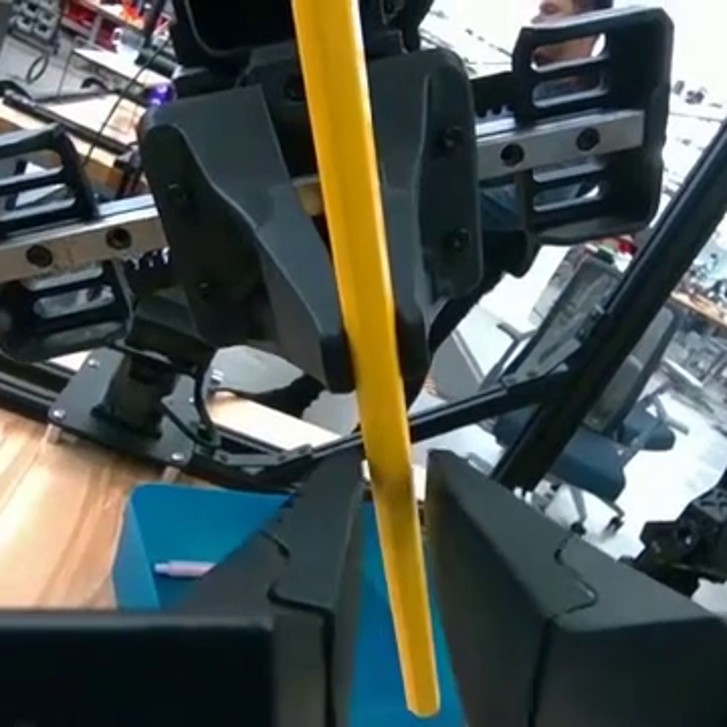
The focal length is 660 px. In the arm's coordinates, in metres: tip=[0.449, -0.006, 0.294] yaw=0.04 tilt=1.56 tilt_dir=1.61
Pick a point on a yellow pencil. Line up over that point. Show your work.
Yellow pencil: pixel (370, 346)
Spot straight below the gripper: (404, 483)
Error right in the image ≈ -0.015 m
Error up in the image ≈ 0.006 m
Image right, in the arm's axes = (cos(yaw), sin(yaw)) = (cos(0.04), sin(0.04)) = (0.999, 0.040)
Image up, in the arm's axes = (-sin(yaw), cos(yaw)) = (-0.040, 0.999)
Move = error right × image right + error up × image up = -0.015 × (0.999, 0.040) + 0.006 × (-0.040, 0.999) = (-0.015, 0.005) m
New position = tip + move = (0.449, -0.006) + (-0.015, 0.005) = (0.434, -0.001) m
Length of the move = √((-0.015)² + 0.005²) = 0.016 m
Lined up before the move (within 0.02 m)? 0.016 < 0.02, so yes
